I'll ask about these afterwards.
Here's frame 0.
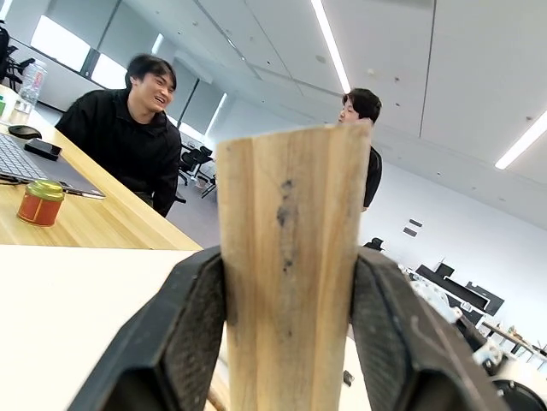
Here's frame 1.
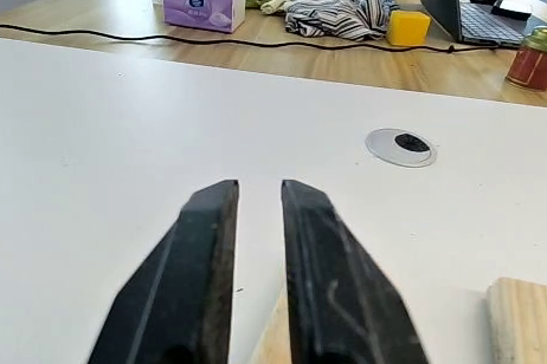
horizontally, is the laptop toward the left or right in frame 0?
left
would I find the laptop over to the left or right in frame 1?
right
